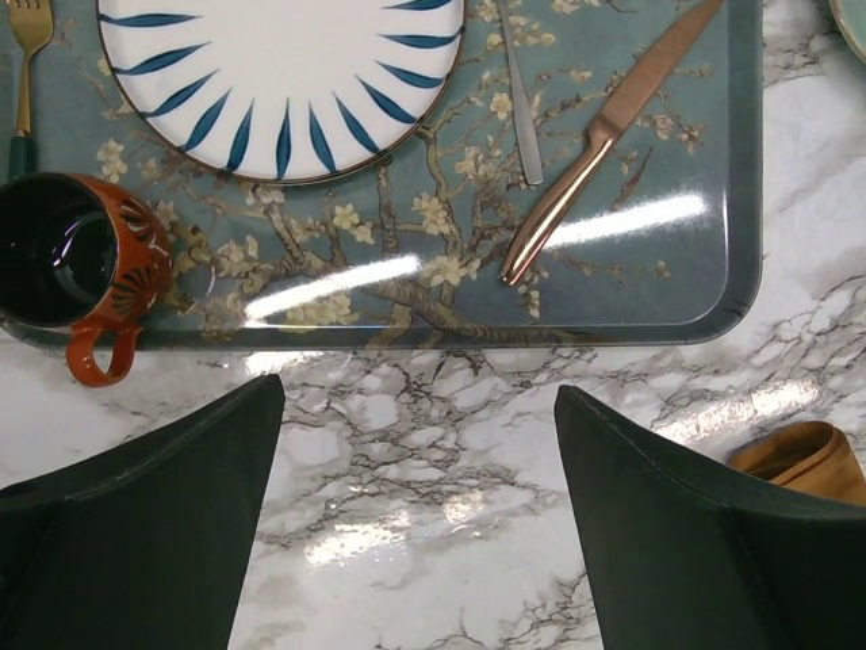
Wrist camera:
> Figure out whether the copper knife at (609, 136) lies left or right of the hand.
Right.
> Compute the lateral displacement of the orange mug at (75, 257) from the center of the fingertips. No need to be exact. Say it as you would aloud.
Left: one hundred ninety-six millimetres.
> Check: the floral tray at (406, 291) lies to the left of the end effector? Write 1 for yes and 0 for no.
1
